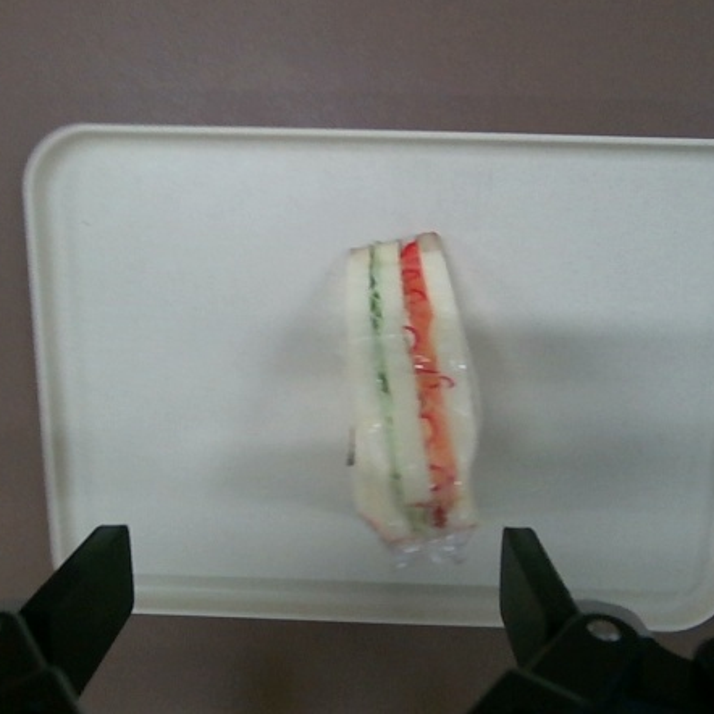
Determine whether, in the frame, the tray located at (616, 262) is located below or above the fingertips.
Above.
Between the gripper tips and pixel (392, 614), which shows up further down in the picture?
Pixel (392, 614).
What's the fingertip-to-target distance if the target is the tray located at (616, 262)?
22.8 cm.
